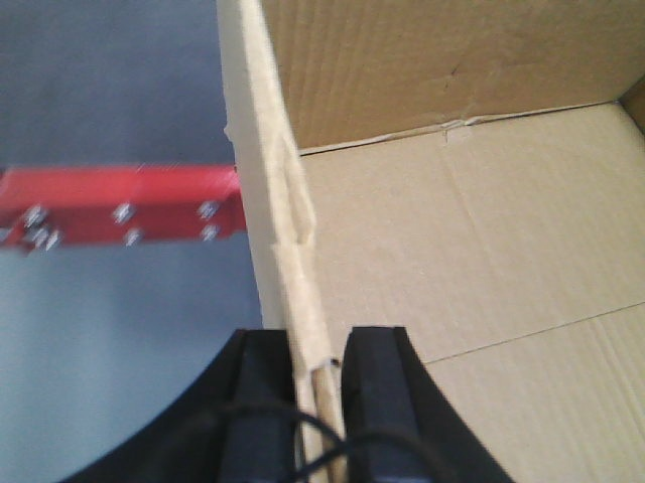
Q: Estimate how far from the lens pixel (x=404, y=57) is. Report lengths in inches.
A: approximately 10.7 in
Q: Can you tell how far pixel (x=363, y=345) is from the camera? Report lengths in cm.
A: approximately 9.4 cm
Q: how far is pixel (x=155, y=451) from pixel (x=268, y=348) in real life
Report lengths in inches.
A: approximately 1.3 in
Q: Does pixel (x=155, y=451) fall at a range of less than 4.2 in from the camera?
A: yes
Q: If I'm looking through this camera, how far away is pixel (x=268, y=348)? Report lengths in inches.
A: approximately 3.7 in
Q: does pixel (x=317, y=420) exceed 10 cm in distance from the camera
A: no
